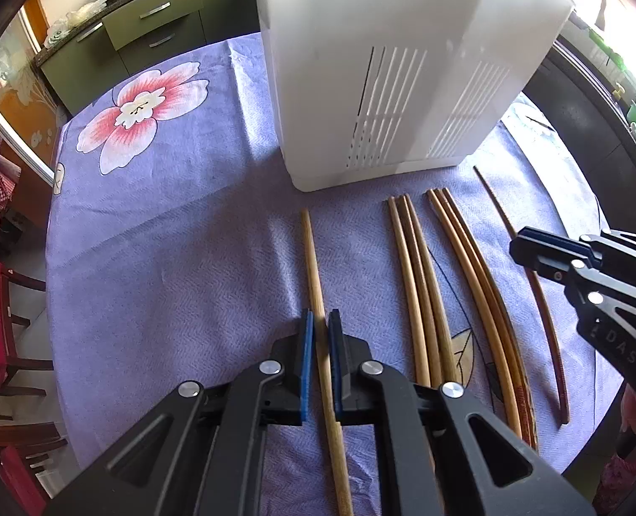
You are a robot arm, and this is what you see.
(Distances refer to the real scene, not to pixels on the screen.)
Now find how far point (343,386) is from point (430,93). Roughly is fine. Approx. 5 inches
Depth reading at point (343,386)? Roughly is fine. Approx. 3 inches
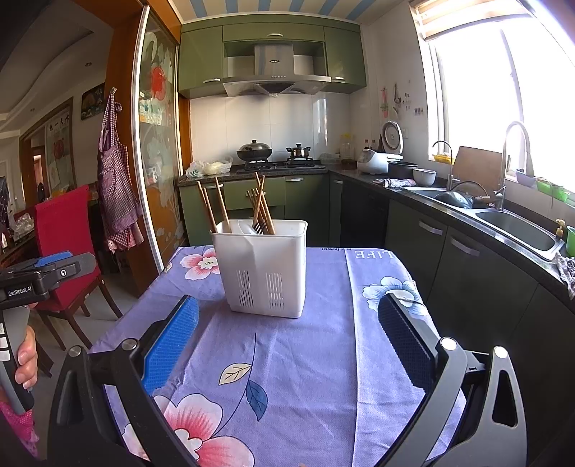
Now find how far point (277,252) is from point (199,371). Roughly is fine. Approx. 8 inches
Depth reading at point (263,261)? Roughly is fine. Approx. 13 inches
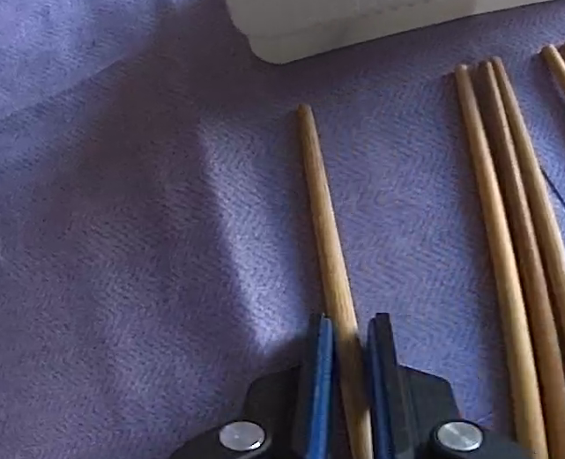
Now find how far point (98,420) is from point (62,188). Roughly is fine. Approx. 3 inches
Depth reading at point (62,188)? Roughly is fine. Approx. 6 inches
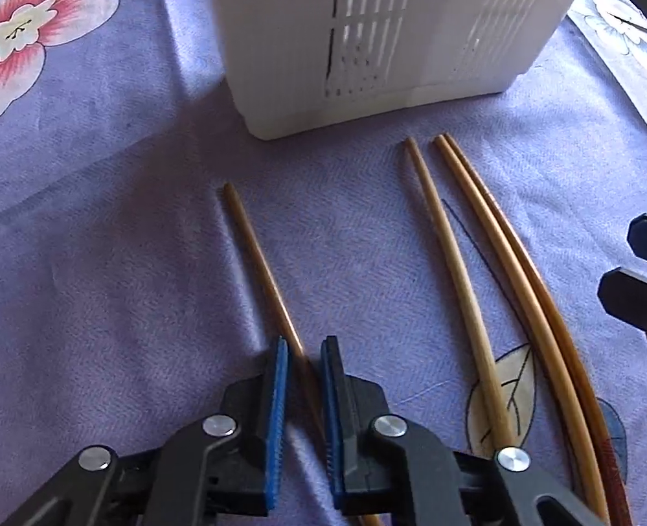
Now find how far point (322,32) is from point (213,309). Roughly is fine. Approx. 4 inches
Depth reading at point (145,460)? Roughly is fine. Approx. 3 inches
